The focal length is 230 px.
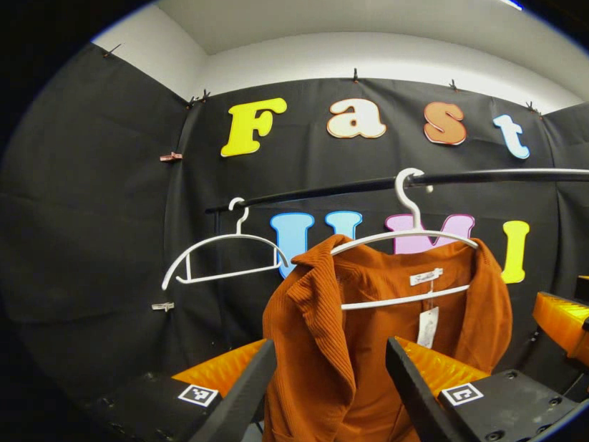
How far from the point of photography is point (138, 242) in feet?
2.637

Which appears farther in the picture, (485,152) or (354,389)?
(485,152)

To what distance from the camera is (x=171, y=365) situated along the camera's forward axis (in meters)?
0.749

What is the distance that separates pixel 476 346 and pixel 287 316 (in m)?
0.302

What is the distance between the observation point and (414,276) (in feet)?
0.922

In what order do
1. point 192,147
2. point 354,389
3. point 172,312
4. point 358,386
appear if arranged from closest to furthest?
1. point 354,389
2. point 358,386
3. point 172,312
4. point 192,147

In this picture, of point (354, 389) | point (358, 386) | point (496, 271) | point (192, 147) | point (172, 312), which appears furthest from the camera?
point (192, 147)

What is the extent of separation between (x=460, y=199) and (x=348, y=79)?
0.807m

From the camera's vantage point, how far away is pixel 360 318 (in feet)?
0.901

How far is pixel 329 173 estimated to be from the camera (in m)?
0.850

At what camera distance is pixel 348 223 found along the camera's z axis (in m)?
0.802

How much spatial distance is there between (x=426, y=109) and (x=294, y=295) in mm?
995

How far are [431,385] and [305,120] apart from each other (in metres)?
1.014

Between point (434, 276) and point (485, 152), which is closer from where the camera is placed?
point (434, 276)

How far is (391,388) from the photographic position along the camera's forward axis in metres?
0.271

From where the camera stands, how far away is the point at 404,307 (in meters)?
0.275

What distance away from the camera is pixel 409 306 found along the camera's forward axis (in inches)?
10.83

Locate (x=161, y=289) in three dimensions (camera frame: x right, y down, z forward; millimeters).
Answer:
(-615, 329, 864)

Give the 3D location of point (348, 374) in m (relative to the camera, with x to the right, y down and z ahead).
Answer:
(0.054, 0.196, 0.198)

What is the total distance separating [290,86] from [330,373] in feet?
3.972

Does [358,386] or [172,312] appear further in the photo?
[172,312]

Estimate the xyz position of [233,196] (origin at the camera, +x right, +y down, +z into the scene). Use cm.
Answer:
(-25.7, -11.7, 93.5)

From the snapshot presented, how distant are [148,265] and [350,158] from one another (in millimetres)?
976
